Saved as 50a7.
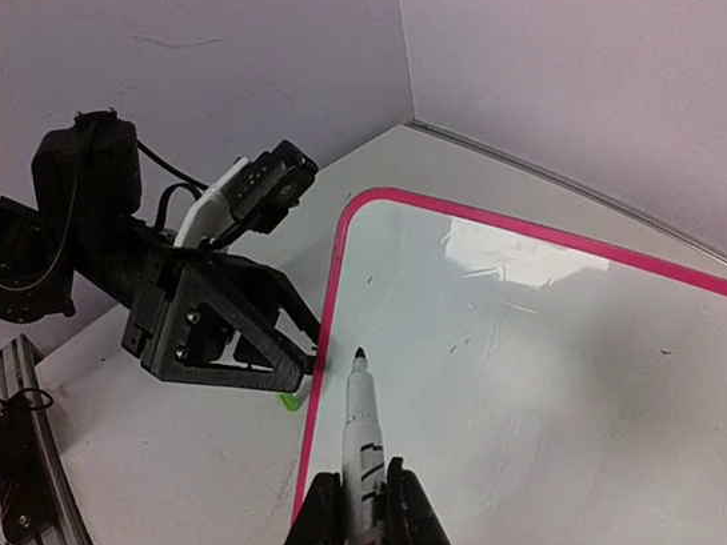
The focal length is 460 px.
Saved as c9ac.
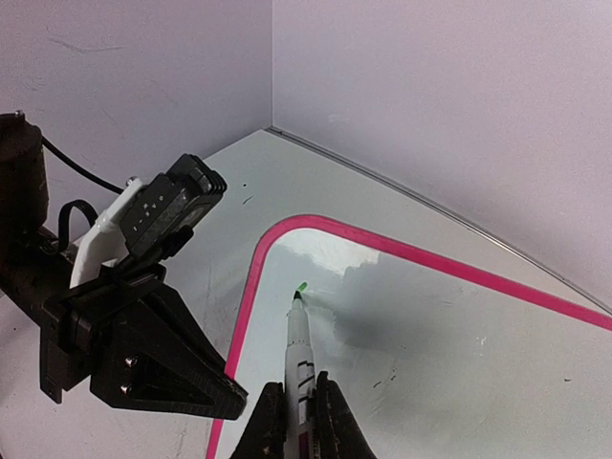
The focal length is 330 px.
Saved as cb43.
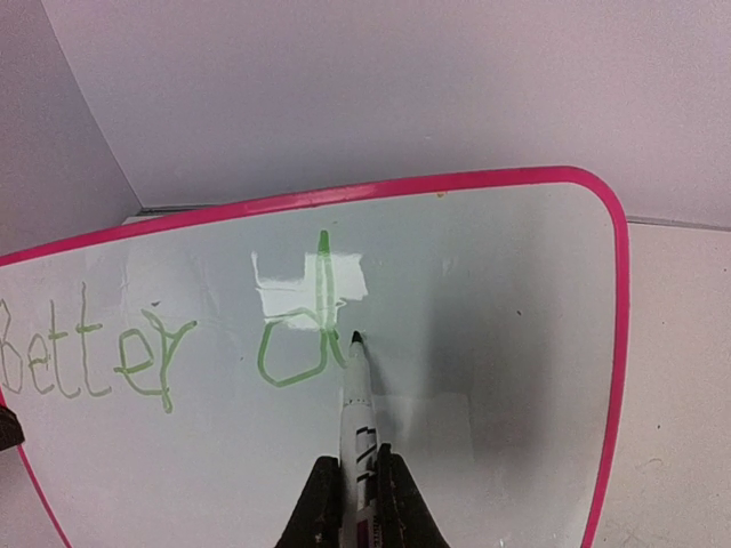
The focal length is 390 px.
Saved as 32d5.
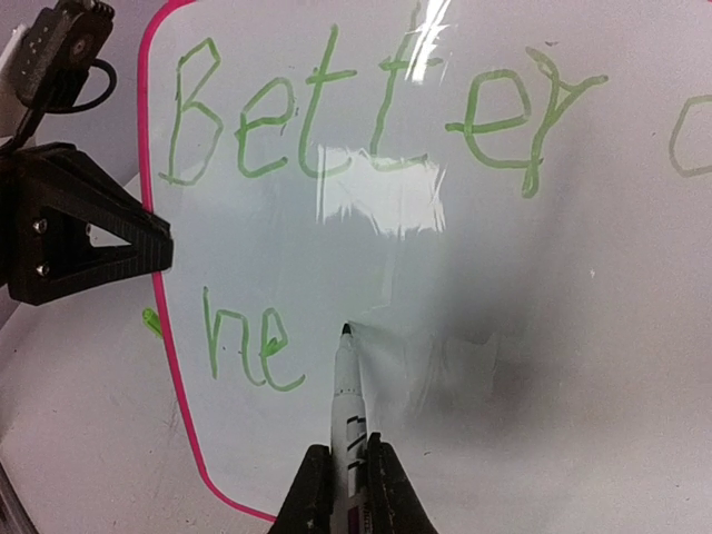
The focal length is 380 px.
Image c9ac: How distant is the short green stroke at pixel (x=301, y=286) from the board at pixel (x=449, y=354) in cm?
about 7 cm
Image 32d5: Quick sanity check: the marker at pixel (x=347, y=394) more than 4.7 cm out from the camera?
yes
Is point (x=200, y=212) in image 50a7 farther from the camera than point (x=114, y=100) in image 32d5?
no
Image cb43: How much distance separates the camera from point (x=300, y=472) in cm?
about 16 cm
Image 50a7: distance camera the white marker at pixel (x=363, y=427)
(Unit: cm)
about 11 cm
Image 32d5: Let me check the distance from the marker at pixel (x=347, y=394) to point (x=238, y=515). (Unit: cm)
about 19 cm
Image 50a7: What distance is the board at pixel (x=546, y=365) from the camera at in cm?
about 19 cm
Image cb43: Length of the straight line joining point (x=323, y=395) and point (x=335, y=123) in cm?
about 45 cm
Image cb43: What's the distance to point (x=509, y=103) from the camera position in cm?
about 42 cm
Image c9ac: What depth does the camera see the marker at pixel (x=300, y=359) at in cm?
about 10 cm
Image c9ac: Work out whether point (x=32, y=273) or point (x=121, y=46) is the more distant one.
point (x=121, y=46)
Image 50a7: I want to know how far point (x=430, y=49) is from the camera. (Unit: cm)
about 70 cm
